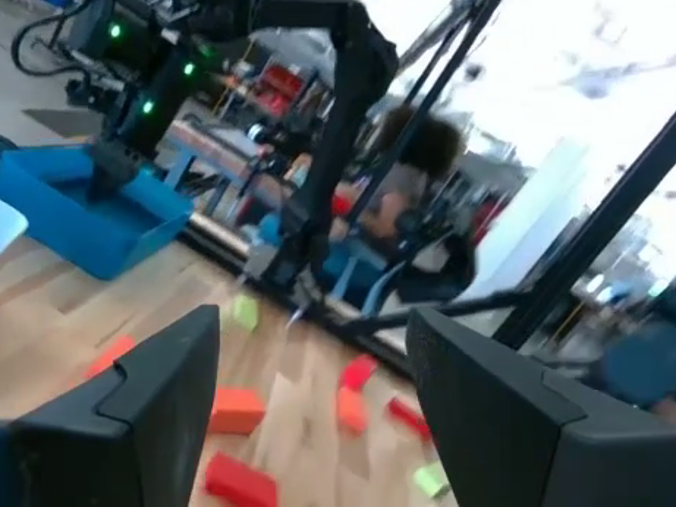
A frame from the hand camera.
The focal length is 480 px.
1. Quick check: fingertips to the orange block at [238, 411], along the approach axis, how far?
258 millimetres
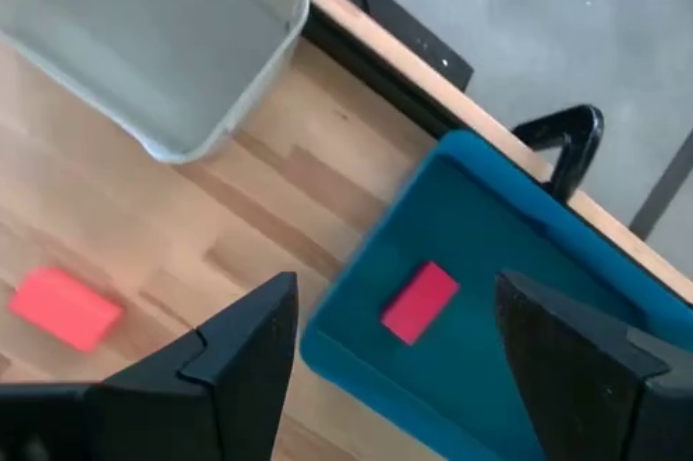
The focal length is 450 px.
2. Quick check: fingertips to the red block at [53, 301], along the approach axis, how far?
163 millimetres
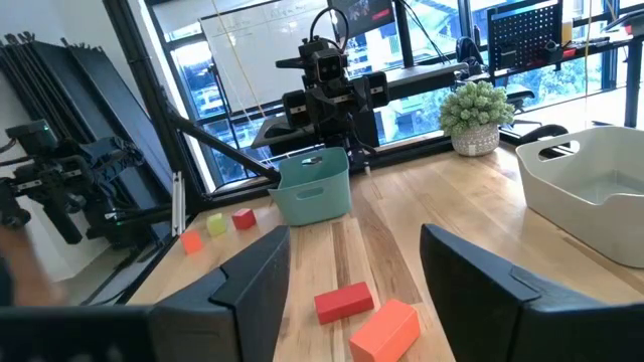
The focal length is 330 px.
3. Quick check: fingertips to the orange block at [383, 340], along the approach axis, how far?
109 millimetres
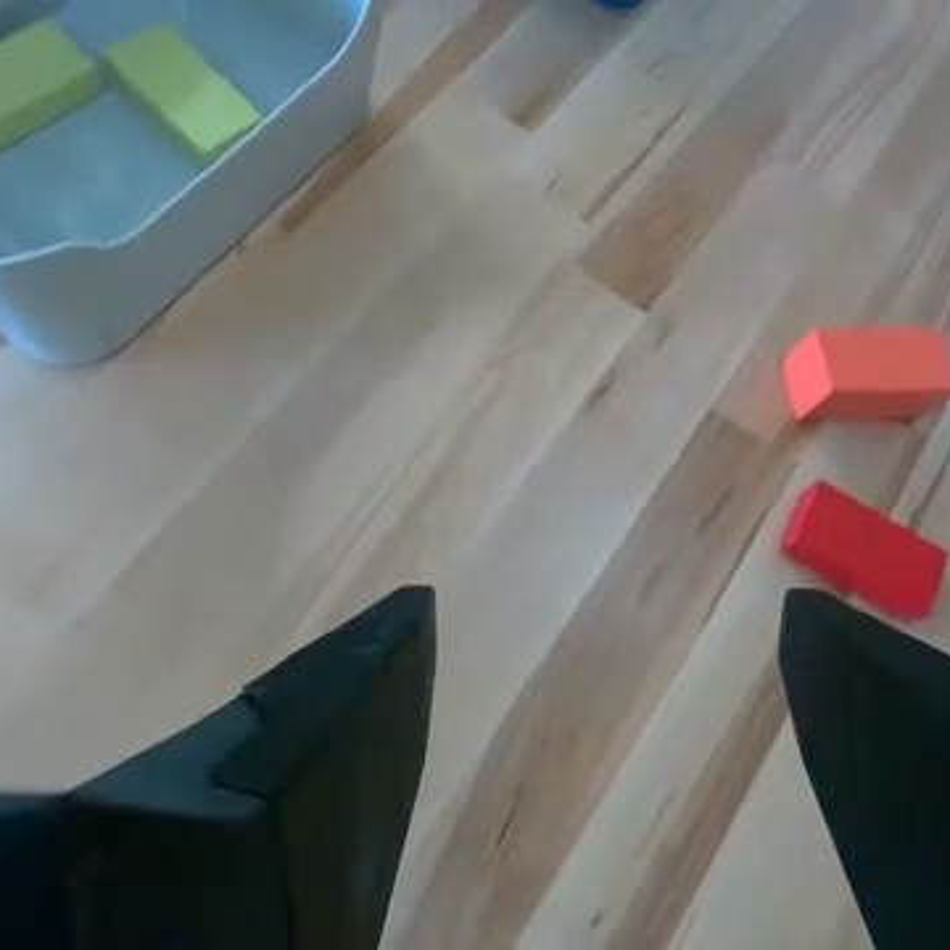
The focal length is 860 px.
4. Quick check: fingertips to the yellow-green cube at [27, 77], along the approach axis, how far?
254 millimetres
